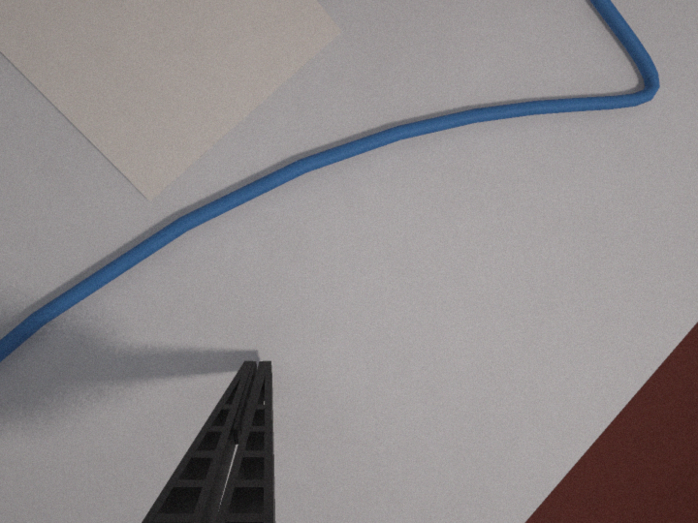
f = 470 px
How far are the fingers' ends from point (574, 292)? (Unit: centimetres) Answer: 13.2
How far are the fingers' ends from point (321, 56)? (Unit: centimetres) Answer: 11.4
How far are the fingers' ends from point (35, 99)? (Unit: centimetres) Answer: 11.4
